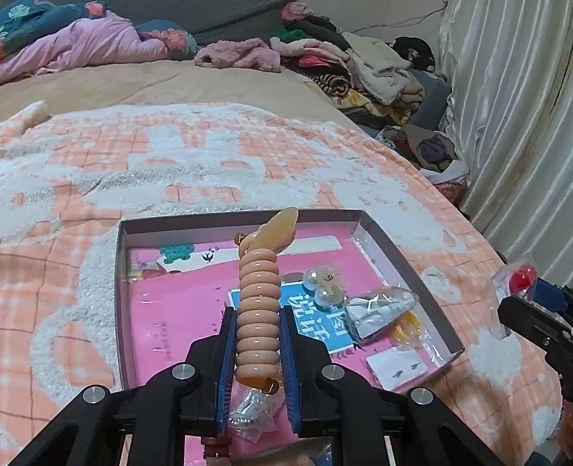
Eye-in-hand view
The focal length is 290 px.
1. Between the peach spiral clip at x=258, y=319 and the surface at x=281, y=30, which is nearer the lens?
The peach spiral clip at x=258, y=319
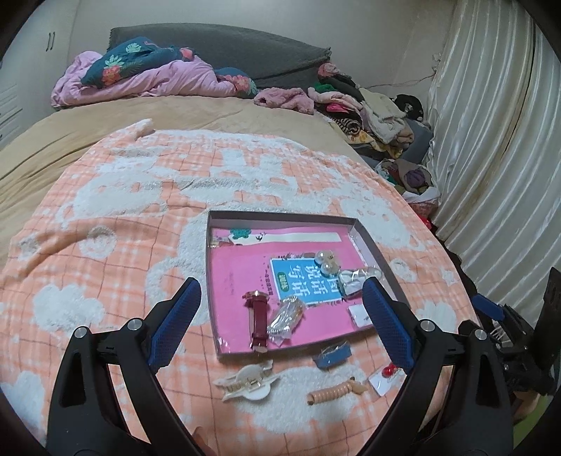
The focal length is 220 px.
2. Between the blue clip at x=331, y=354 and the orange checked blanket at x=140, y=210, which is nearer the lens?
The blue clip
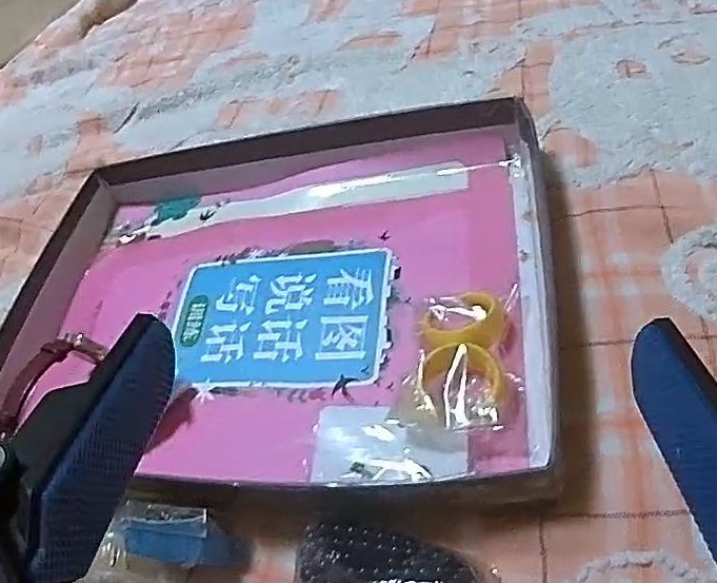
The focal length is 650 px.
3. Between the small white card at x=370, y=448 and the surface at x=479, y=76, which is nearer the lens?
The small white card at x=370, y=448
